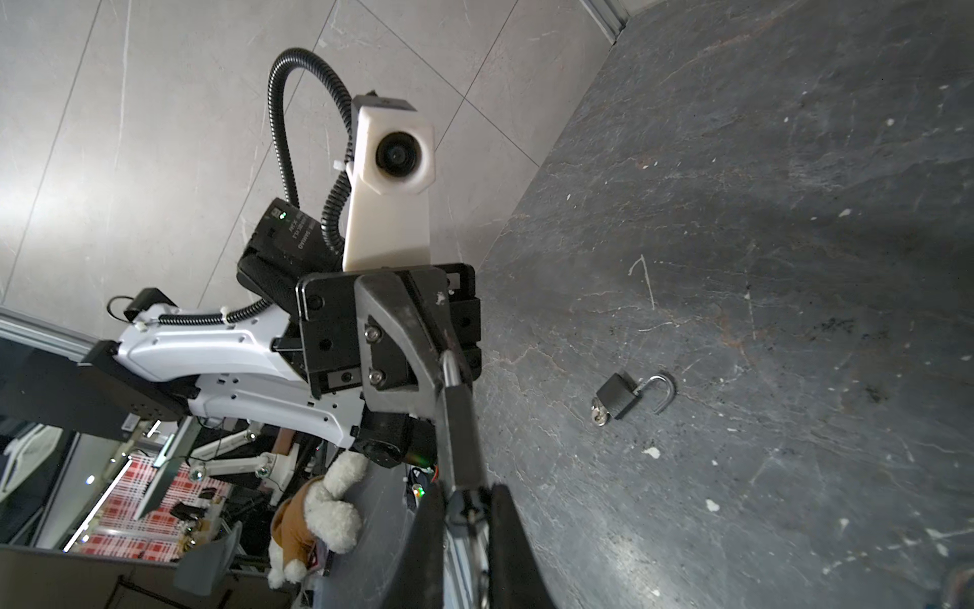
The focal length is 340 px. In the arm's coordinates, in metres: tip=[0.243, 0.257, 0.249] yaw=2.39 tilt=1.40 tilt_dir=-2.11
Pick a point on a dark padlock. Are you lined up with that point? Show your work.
Dark padlock: pixel (460, 437)
Where the gripper would land if lowered straight down: (779, 603)
Gap right in the image ~ 0.007 m, ignoring height (the point only appears left of the landing spot because of the viewpoint)
Gap up in the image ~ 0.012 m
Image right, in the arm's axes = (cos(yaw), sin(yaw)) = (cos(2.39), sin(2.39)) = (-0.731, 0.683)
Image up, in the arm's axes = (-sin(yaw), cos(yaw)) = (-0.683, -0.731)
Move = gap right * image right + gap up * image up = 0.007 * (-0.731, 0.683) + 0.012 * (-0.683, -0.731) = (-0.013, -0.004) m
Goal = tip + move = (0.243, 0.257) + (-0.013, -0.004) = (0.230, 0.253) m
Length of the move = sqrt((-0.013)**2 + (-0.004)**2) = 0.014 m
Lined up (within 0.02 m)? 0.014 < 0.02, so yes
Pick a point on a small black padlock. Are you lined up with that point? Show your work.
Small black padlock: pixel (616, 395)
Where the gripper would land if lowered straight down: (779, 603)
Gap right in the image ~ -0.043 m
Gap up in the image ~ 0.147 m
Image right, in the arm's axes = (cos(yaw), sin(yaw)) = (cos(2.39), sin(2.39)) = (-0.731, 0.683)
Image up, in the arm's axes = (-sin(yaw), cos(yaw)) = (-0.683, -0.731)
Move = gap right * image right + gap up * image up = -0.043 * (-0.731, 0.683) + 0.147 * (-0.683, -0.731) = (-0.069, -0.137) m
Goal = tip + move = (0.243, 0.257) + (-0.069, -0.137) = (0.174, 0.120) m
Length of the move = sqrt((-0.069)**2 + (-0.137)**2) = 0.153 m
Lined up (within 0.02 m)? 0.153 >= 0.02, so no
